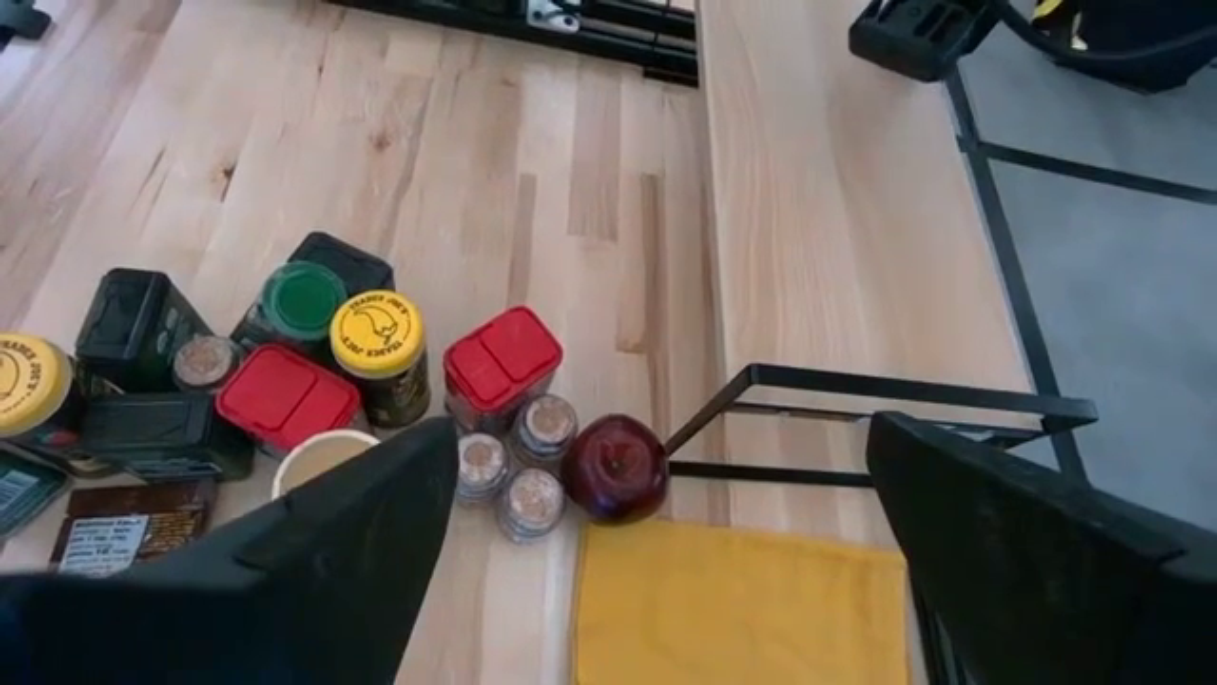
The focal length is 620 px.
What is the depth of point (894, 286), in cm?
38.2
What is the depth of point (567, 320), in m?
0.483
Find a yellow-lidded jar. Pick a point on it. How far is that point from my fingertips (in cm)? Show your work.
Where the fingertips would meet: at (666, 445), depth ~ 10.9 cm
Yellow-lidded jar: at (377, 333), depth ~ 33.4 cm
Forward = object depth - fingertip depth = 33.4 - 10.9 = 22.5 cm
Right of the fingertips ~ -13.4 cm
Down from the fingertips ~ -2.2 cm
Straight-line distance = sqrt(forward**2 + right**2 + down**2) = sqrt(22.5**2 + (-13.4)**2 + (-2.2)**2) = 26.3 cm
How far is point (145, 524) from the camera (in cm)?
36.0
